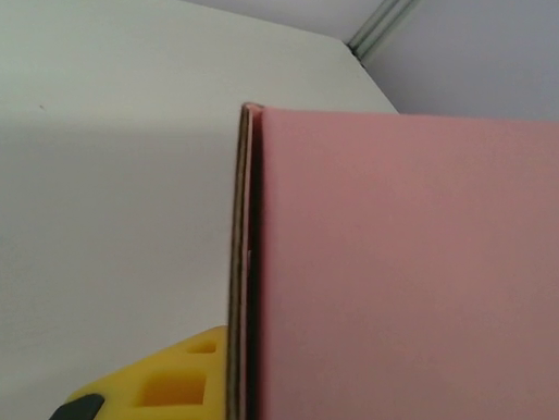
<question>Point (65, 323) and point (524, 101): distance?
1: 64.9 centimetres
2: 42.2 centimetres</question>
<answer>1: 64.9 centimetres</answer>
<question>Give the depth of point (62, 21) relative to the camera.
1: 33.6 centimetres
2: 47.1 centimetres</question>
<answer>1: 33.6 centimetres</answer>
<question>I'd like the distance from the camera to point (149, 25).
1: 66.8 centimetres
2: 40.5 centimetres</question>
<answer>2: 40.5 centimetres</answer>
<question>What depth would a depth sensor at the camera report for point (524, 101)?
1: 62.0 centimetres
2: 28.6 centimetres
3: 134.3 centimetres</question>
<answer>1: 62.0 centimetres</answer>
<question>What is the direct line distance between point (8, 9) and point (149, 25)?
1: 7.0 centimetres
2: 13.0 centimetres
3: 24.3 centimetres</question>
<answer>2: 13.0 centimetres</answer>
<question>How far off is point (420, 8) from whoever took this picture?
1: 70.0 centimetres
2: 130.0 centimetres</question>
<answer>1: 70.0 centimetres</answer>
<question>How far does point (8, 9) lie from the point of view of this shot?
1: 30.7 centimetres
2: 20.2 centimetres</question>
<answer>1: 30.7 centimetres</answer>
